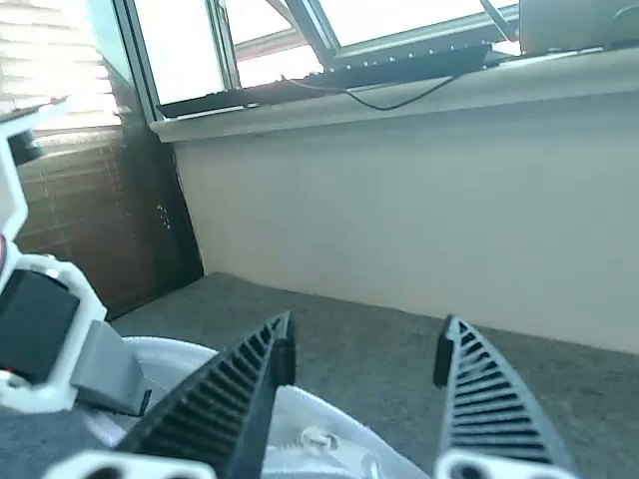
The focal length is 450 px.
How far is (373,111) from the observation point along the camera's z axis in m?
0.435

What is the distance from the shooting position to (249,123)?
53.7cm

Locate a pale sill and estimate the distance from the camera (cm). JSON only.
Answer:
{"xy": [450, 88], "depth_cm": 38.7}

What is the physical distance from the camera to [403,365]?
460 millimetres

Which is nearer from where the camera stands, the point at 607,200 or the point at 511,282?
the point at 607,200

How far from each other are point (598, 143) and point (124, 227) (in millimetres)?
588

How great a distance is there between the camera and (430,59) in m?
0.387

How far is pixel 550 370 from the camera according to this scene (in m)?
0.416

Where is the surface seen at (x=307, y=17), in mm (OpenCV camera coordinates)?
(-45, -406, 825)

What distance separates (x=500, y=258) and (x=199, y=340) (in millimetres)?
381

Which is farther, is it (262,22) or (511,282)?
(262,22)

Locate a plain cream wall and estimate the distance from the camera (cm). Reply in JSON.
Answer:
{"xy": [418, 230], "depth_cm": 50.2}

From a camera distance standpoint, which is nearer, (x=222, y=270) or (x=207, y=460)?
(x=207, y=460)

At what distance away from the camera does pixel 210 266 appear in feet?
2.553

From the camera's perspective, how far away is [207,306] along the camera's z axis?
2.233ft

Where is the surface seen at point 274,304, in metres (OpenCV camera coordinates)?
(-0.083, 0.094, 0.646)

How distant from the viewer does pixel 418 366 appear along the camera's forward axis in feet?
1.487

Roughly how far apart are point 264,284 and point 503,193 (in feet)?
1.336

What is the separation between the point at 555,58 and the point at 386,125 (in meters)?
0.171
